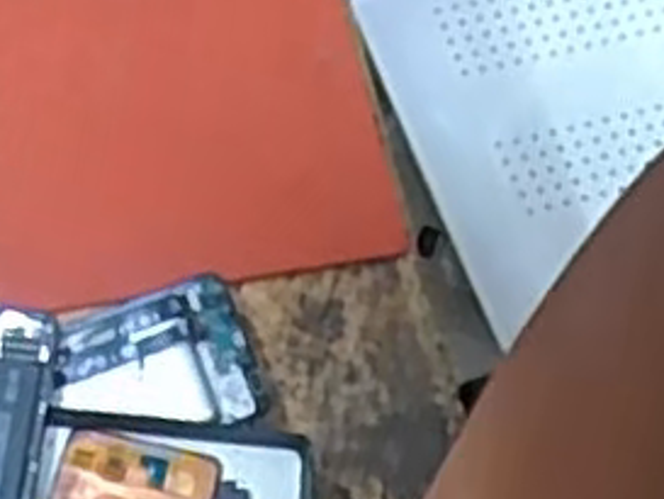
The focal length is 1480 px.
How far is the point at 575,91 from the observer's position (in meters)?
1.11

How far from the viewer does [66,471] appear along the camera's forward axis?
0.64m

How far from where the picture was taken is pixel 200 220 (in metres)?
0.73

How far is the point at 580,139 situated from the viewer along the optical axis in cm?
109.1

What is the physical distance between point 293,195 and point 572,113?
422 millimetres

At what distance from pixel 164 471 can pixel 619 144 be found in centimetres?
55.7

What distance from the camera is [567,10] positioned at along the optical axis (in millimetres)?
1136

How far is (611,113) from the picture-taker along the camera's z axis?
1.10 meters

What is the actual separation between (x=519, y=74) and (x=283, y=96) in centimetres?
40.2

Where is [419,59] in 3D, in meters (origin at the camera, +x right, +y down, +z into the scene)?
(0.065, -0.141, 1.103)

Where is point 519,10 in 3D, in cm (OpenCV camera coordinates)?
(14.1, -18.1, 112.7)

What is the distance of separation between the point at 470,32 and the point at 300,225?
1.421 feet

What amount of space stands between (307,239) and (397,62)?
15.77 inches

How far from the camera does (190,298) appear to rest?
678 mm

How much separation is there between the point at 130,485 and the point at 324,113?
0.22 m

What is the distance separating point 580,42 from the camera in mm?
1130

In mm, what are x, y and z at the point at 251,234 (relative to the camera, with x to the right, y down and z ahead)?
(-40, -7, 728)

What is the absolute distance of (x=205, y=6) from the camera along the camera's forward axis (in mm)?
758
